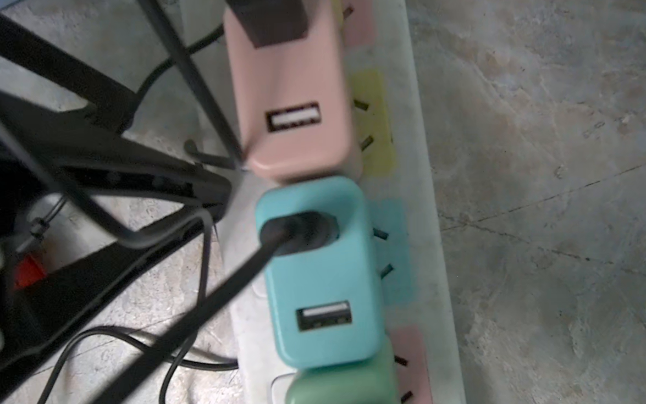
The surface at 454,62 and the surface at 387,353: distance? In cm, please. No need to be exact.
~12 cm

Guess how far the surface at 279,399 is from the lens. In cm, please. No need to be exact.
13 cm or so.

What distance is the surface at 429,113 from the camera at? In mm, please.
That's 159 mm.

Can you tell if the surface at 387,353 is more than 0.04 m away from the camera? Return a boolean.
True

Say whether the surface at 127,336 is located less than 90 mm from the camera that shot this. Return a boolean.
False

